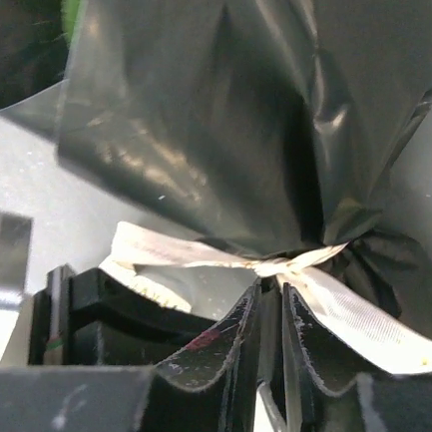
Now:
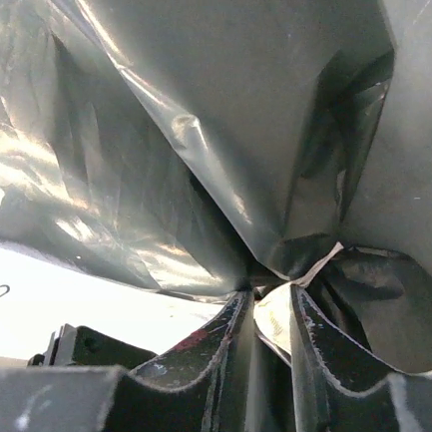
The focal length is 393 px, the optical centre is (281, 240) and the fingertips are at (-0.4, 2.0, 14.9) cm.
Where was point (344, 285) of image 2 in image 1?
[371, 256]
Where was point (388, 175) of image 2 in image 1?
[407, 173]
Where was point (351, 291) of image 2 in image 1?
[377, 262]
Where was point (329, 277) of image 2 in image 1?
[359, 249]
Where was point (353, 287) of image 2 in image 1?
[378, 259]
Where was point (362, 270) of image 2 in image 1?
[385, 246]
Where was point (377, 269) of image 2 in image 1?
[397, 247]
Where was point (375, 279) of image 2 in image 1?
[396, 254]
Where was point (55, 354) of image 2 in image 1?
[72, 292]
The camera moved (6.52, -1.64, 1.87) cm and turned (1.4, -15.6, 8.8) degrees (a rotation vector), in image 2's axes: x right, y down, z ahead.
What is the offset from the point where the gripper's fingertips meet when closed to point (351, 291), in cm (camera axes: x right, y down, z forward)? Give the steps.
Match in image 1: (377, 262)
Lens distortion: small
Without the rotation = (377, 262) rotated by (-1.4, 15.6, -8.8) degrees = (505, 249)
Disparity in x = 505 - 351 = 154 px
Pixels from centre = 505 - 281 = 224 px
Depth = (focal length × move right - pixels from centre × move ahead) / disparity = (393 × 6.52 - 224 × 1.87) / 154 = (2562.36 - 418.88) / 154 = 2143.48 / 154 = 13.9 cm
Right of the camera = (x - centre x) × depth / focal length = (351 - 281) × 13.9 / 393 = 2.5 cm
Down from the camera = (y - centre y) × depth / focal length = (291 - 240) × 13.9 / 393 = 1.8 cm
From the fingertips = (right, down, depth) - fingertips = (2.5, 1.8, 13.9) - (-0.4, 2.0, 14.9) = (2.9, -0.2, -1.0) cm
If I closed now, would that point be between the fingertips? maybe
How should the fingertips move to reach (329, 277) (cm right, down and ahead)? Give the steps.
Match in image 1: (359, 249)
Lens distortion: small
Without the rotation = (359, 249) rotated by (-1.4, 15.6, -8.8) degrees = (481, 238)
Disparity in x = 481 - 329 = 152 px
Pixels from centre = 481 - 281 = 200 px
Depth = (focal length × move right - pixels from centre × move ahead) / disparity = (393 × 6.52 - 200 × 1.87) / 152 = (2562.36 - 374) / 152 = 2188.36 / 152 = 14.4 cm
Right of the camera = (x - centre x) × depth / focal length = (329 - 281) × 14.4 / 393 = 1.8 cm
Down from the camera = (y - centre y) × depth / focal length = (277 - 240) × 14.4 / 393 = 1.4 cm
From the fingertips = (right, down, depth) - fingertips = (1.8, 1.4, 14.4) - (-0.4, 2.0, 14.9) = (2.2, -0.6, -0.5) cm
If I closed now, would that point be between the fingertips? maybe
